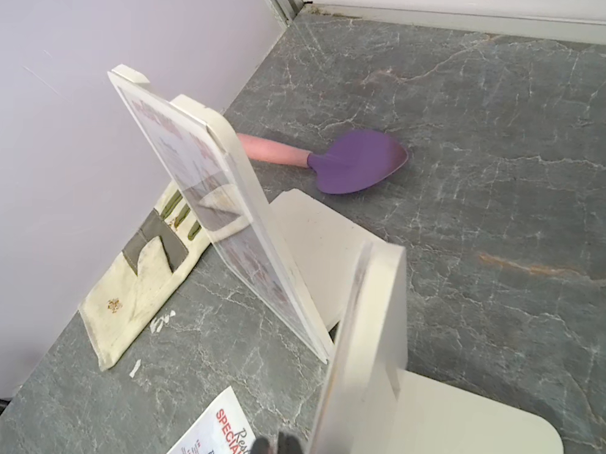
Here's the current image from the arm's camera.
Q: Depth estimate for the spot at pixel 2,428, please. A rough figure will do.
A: About 502mm.
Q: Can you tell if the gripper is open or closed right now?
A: I can't tell, because the gripper's jaws aren't clearly visible in this photo.
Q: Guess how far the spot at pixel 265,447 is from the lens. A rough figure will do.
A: About 88mm.
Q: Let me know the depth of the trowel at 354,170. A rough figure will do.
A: About 400mm.
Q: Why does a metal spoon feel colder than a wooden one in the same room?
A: Metal conducts heat away from your hand faster than wood does, so it feels colder even at the same temperature.
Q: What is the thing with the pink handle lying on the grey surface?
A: It's a small hand trowel.
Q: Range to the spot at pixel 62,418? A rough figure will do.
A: About 455mm.
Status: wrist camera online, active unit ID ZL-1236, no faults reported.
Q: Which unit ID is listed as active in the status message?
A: The active unit ID is ZL-1236.
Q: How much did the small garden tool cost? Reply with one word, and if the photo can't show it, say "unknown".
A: Unknown
